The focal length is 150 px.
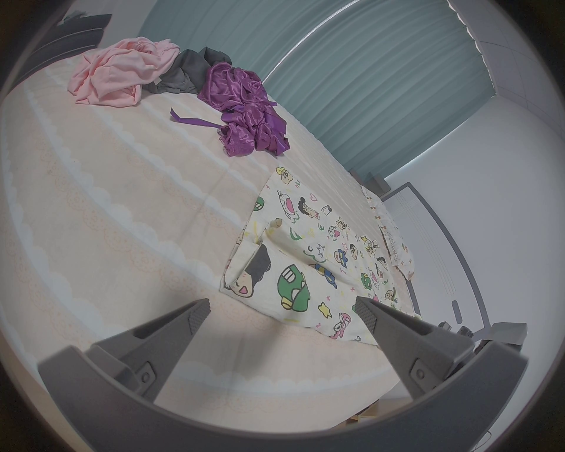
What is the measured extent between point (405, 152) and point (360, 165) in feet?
1.880

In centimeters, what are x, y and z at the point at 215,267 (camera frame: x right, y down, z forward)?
(-6.1, 3.9, 13.2)

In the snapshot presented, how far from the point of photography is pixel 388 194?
1.421m

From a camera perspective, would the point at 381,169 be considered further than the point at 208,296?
Yes

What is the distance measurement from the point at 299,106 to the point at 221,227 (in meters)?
1.480

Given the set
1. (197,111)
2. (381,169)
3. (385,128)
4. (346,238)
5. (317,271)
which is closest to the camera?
(317,271)

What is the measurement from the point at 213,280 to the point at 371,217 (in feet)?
3.216

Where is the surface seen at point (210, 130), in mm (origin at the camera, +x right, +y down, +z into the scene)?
(-128, -173, 234)

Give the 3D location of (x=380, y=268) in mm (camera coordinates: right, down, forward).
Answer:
(343, 148, 462)

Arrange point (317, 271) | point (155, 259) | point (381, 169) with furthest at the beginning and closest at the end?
point (381, 169)
point (317, 271)
point (155, 259)

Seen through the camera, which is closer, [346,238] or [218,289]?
[218,289]

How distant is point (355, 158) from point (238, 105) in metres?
1.575

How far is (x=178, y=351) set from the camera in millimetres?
55

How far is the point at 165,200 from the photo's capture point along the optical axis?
12.8cm

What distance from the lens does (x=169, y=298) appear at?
0.092m

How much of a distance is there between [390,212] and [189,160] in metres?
1.637

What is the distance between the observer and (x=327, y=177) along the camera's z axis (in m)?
0.594

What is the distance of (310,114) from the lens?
119.4cm

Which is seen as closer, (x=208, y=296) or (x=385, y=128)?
(x=208, y=296)

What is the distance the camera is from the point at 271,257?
0.469 feet

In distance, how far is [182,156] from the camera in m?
0.167

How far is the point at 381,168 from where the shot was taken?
1.536 m

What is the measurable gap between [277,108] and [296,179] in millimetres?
781
